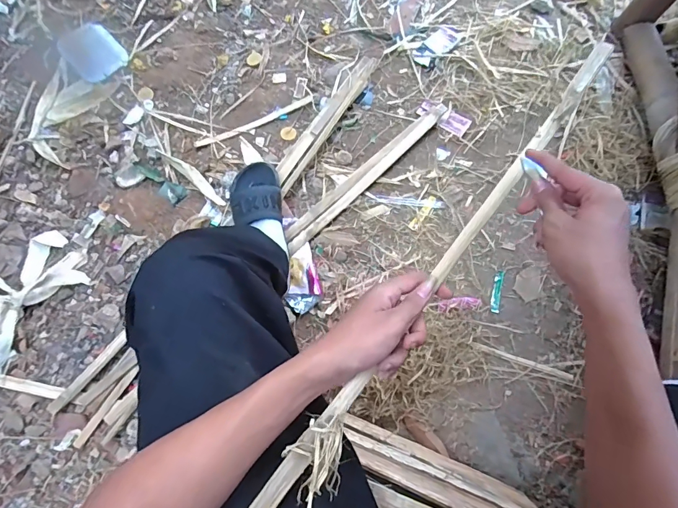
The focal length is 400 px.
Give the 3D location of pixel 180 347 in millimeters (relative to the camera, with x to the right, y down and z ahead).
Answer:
(-145, 85, 366)

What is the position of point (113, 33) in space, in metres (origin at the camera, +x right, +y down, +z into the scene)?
(-0.570, -0.559, 1.012)

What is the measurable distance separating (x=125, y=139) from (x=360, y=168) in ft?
1.864

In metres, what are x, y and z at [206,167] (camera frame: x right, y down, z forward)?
(-0.309, -0.202, 0.932)

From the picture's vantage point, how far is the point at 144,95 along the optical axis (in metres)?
0.983

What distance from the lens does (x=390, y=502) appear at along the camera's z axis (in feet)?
1.553

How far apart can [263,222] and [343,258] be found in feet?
0.640

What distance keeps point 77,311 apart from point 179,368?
0.666 meters

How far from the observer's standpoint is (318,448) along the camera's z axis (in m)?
0.354

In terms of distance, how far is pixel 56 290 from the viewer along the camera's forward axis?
2.894ft

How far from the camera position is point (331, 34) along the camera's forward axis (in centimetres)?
101.0

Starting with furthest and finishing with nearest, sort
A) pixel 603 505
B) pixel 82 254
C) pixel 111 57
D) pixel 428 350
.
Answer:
pixel 111 57, pixel 82 254, pixel 428 350, pixel 603 505

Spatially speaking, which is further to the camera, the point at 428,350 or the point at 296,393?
the point at 428,350

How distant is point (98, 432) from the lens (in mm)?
813

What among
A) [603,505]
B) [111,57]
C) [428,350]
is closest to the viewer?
[603,505]

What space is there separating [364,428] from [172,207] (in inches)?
24.88

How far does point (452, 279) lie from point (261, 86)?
649 mm

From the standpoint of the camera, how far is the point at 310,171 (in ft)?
3.036

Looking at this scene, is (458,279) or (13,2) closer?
(458,279)

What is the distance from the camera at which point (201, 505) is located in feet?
1.048

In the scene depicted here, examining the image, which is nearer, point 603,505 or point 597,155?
point 603,505

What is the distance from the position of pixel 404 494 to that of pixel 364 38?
3.214 ft

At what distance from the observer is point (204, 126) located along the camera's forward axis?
0.964 metres
